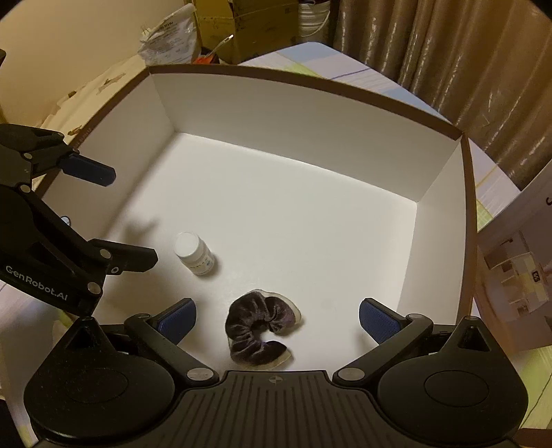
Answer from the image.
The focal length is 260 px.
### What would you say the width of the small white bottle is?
0.027m

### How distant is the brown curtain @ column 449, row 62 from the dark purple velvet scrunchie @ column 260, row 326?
1.387m

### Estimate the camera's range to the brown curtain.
0.790m

